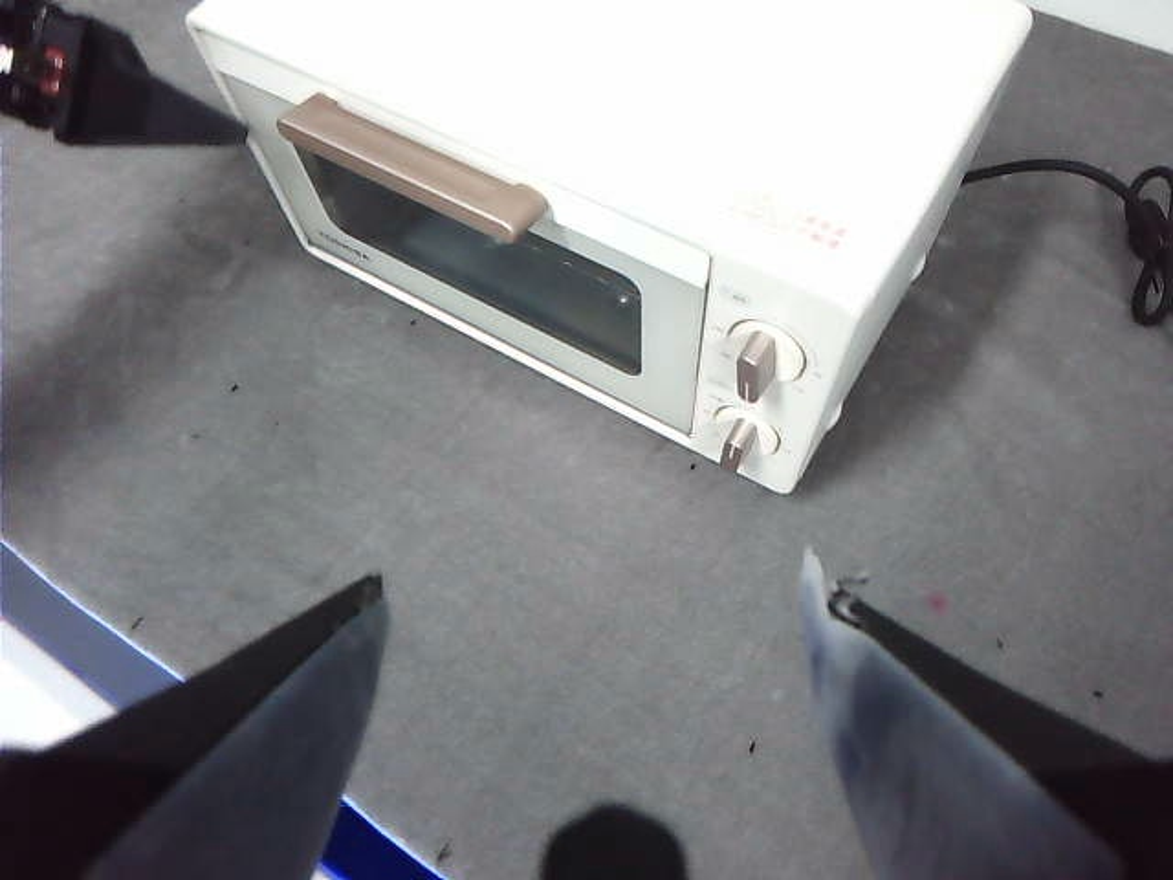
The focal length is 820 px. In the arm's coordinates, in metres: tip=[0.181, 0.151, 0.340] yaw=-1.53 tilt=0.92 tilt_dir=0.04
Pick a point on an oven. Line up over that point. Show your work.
Oven: pixel (734, 165)
Where the gripper would land: (593, 833)
Error right in the picture ≈ 0.056 m
Error up in the picture ≈ 0.231 m
Picture right, in the arm's axes = (cos(yaw), sin(yaw)) = (cos(-1.53), sin(-1.53)) = (0.041, -0.999)
Picture up, in the arm's axes = (-sin(yaw), cos(yaw)) = (0.999, 0.041)
Move = error right × picture right + error up × picture up = 0.056 × (0.041, -0.999) + 0.231 × (0.999, 0.041) = (0.233, -0.046) m
New position = tip + move = (0.181, 0.151) + (0.233, -0.046) = (0.414, 0.105) m
Distance to move = √(0.233² + (-0.046)²) = 0.237 m
Already lined up (within 0.02 m)? 0.237 ≥ 0.02, so no
